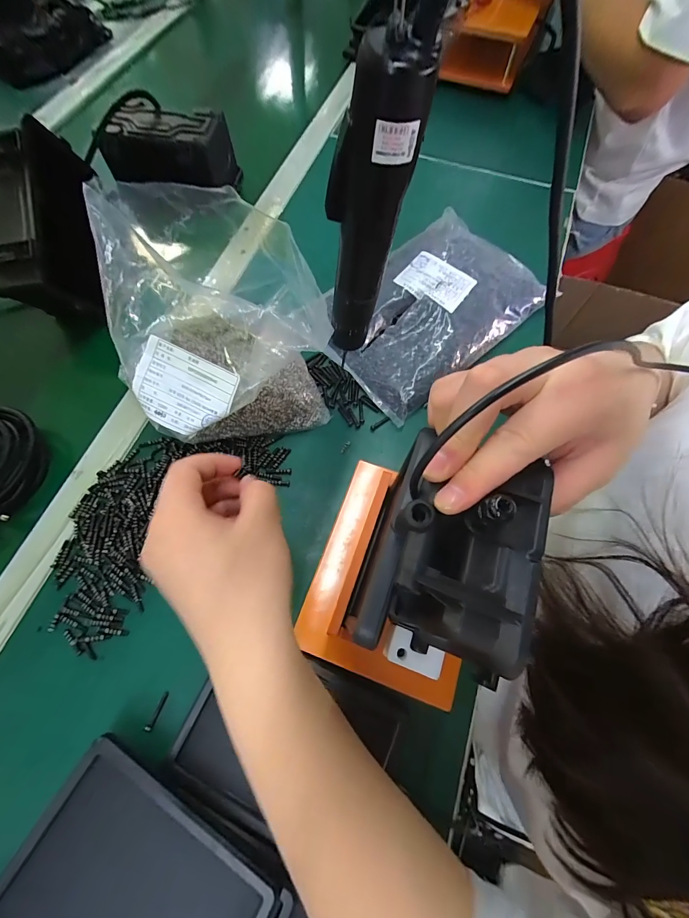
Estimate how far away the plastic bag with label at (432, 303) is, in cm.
43.3
